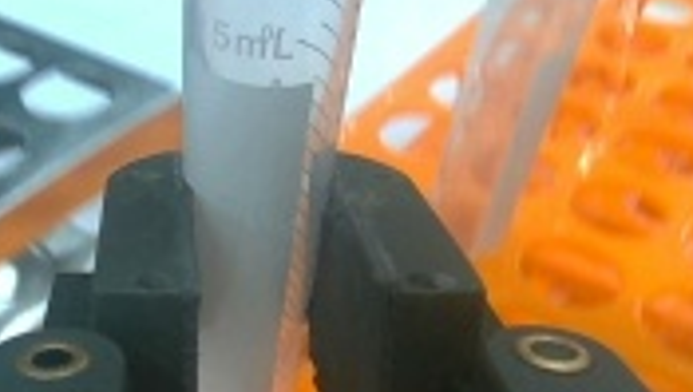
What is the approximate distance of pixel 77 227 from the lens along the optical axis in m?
0.155

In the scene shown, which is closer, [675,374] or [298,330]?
[298,330]

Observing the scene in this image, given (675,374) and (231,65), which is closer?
(231,65)

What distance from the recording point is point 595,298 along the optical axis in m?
0.165

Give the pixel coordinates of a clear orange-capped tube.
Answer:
(275,100)

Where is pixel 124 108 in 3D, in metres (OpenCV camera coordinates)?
(-0.043, -0.017, 0.162)

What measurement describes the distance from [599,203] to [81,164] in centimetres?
10.4

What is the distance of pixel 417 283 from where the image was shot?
0.249 feet

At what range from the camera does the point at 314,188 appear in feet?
0.270

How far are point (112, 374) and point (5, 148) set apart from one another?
0.097 m

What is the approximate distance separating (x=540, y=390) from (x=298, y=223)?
0.089 ft

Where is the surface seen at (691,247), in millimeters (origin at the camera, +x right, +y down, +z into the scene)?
(64, 10, 177)

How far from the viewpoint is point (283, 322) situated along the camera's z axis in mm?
96

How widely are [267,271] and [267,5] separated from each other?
32 mm

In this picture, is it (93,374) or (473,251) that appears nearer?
(93,374)

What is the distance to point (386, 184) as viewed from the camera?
90mm

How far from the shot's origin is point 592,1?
0.469 ft

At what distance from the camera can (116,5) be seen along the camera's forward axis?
13.90 inches
